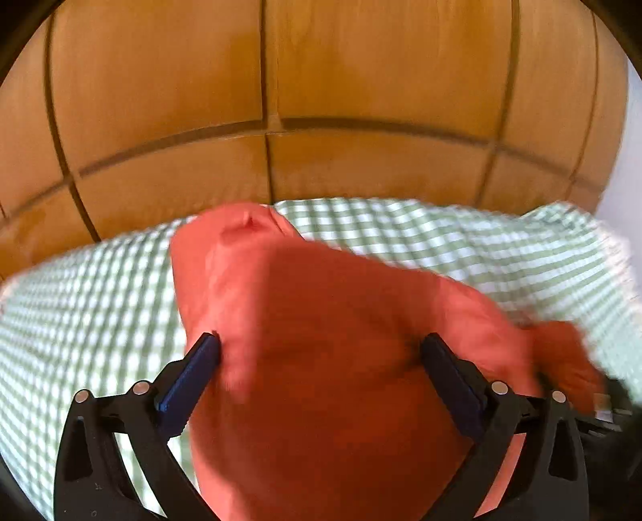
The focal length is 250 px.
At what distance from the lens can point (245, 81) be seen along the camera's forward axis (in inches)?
8.73

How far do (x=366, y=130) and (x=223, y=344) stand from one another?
12.23 inches

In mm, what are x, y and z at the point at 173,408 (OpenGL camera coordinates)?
(-50, -46, -62)

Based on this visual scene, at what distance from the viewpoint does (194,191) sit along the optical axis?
31.5 cm

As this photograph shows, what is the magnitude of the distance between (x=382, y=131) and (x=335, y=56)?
125 mm

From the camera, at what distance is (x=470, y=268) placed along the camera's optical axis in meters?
0.264

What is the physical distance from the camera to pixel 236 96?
0.766ft

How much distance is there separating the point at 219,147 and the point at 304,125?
115 millimetres

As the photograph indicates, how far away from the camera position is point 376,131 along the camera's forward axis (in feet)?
0.977

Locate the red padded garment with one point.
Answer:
(321, 320)

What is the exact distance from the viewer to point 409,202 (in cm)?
35.4

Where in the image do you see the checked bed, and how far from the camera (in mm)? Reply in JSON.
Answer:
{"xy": [461, 249], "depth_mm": 284}

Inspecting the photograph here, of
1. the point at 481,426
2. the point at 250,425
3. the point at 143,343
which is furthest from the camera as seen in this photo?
the point at 143,343

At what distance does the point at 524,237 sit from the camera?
32.7cm

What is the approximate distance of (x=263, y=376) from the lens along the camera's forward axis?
4.00 inches

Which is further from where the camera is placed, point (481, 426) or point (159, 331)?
point (159, 331)

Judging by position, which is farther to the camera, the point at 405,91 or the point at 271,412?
the point at 405,91

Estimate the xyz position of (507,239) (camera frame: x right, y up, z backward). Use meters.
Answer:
(0.298, 0.048, -0.318)

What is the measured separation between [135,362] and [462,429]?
0.928 feet
